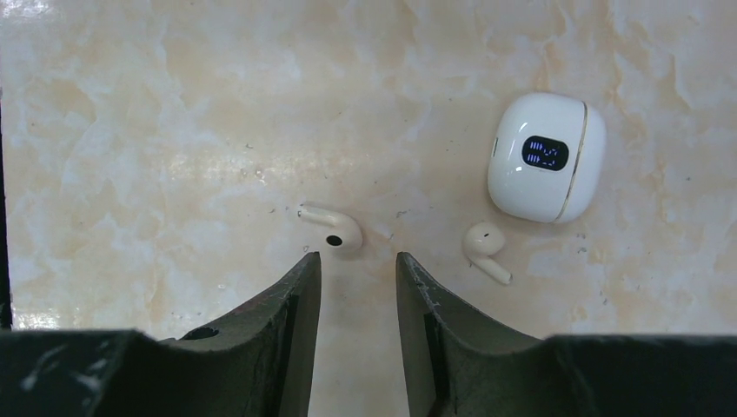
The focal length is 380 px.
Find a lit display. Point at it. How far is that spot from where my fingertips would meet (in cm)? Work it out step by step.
Where the fingertips would meet: at (358, 263), depth ≈ 14.9 cm
Lit display: at (546, 156), depth ≈ 15.1 cm
Ahead = object depth − fingertip depth = 15.1 − 14.9 = 0.2 cm
Right of the fingertips ≈ 7.5 cm
Down from the fingertips ≈ -4.2 cm
Distance = √(ahead² + right² + down²) = √(0.2² + 7.5² + (-4.2)²) = 8.6 cm
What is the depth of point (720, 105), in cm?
17.6
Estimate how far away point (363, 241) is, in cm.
17.4
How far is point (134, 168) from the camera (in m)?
0.168
